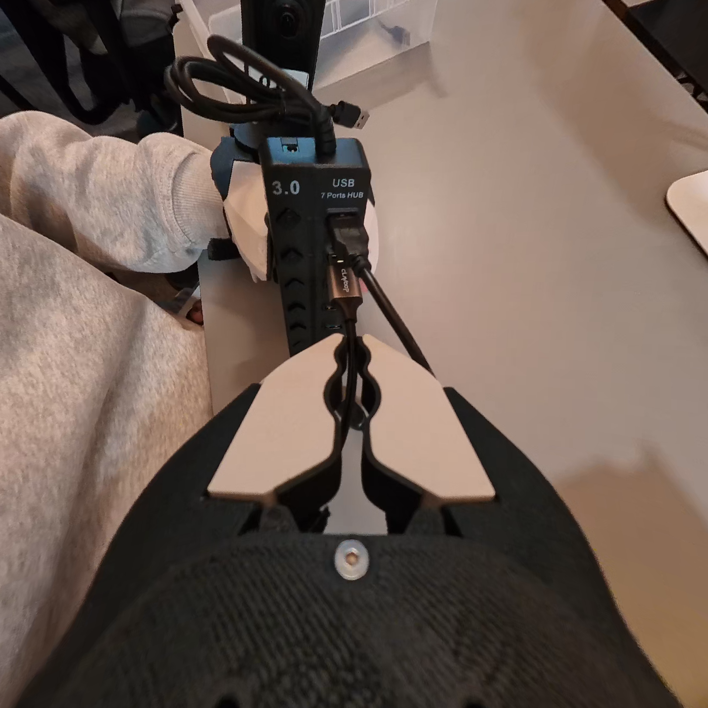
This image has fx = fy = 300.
Compare pixel (x=372, y=371) with pixel (x=377, y=9): which one is closer to the camera? Answer in a sentence.
Between pixel (x=372, y=371) and pixel (x=377, y=9), the one that comes first in depth is pixel (x=372, y=371).
Pixel (x=414, y=415) nearer to the lens than pixel (x=693, y=146)? True or false?
True
How far into the scene is pixel (x=509, y=52), counting from the camera? Tell me briefly.
The camera's distance to pixel (x=509, y=52) comes out to 38.1 cm.
Please estimate how far pixel (x=509, y=52) lies from pixel (x=479, y=472). Tell me briefly.
The distance of pixel (x=509, y=52) from pixel (x=479, y=472) is about 54.6 cm.
Report the point-to-point distance between pixel (x=377, y=9) and pixel (x=414, y=415). Tell me briefly.
The distance of pixel (x=377, y=9) from pixel (x=414, y=415) is about 49.2 cm.
Work out how far pixel (x=479, y=472) is from the camera's viewpoint. Tell me briefly.
Looking through the camera, pixel (x=479, y=472) is about 7.0 cm away.
